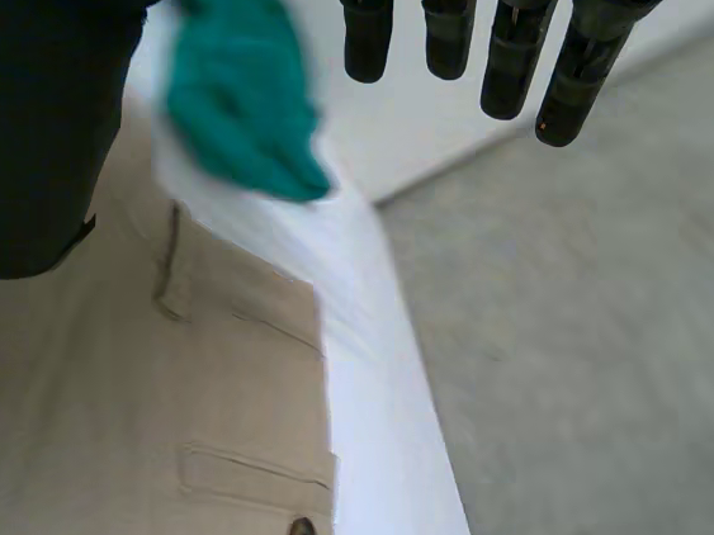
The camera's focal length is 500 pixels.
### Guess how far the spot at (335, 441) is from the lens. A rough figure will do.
Relative to the camera, the spot at (335, 441) sits at a depth of 372 mm.

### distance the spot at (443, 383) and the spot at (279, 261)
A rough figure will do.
The 3D distance between the spot at (443, 383) and the spot at (279, 261) comes to 382 mm.

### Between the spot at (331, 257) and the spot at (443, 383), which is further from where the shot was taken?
Depth comparison of the spot at (443, 383) and the spot at (331, 257): the farther is the spot at (443, 383).

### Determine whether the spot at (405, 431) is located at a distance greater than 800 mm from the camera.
no

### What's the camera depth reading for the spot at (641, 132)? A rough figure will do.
Measured from the camera, the spot at (641, 132) is 759 mm away.

